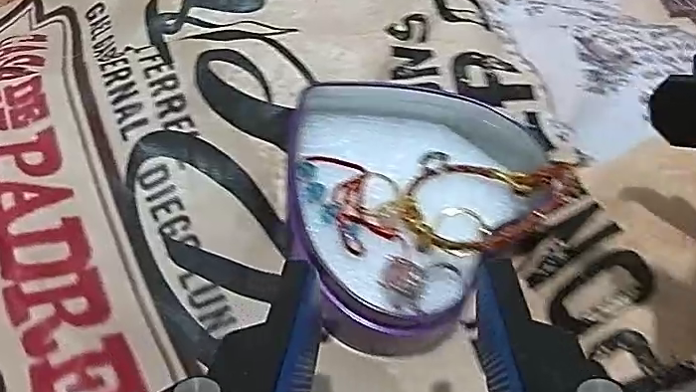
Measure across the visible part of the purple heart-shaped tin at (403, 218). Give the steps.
True size: about 8.6 cm
Edge pixels: (287, 217), (534, 221)
Apparent size = sqrt((534 - 287)^2 + (221 - 217)^2) = 247 px
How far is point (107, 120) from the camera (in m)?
0.23
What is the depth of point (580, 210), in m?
0.24
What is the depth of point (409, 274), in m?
0.20
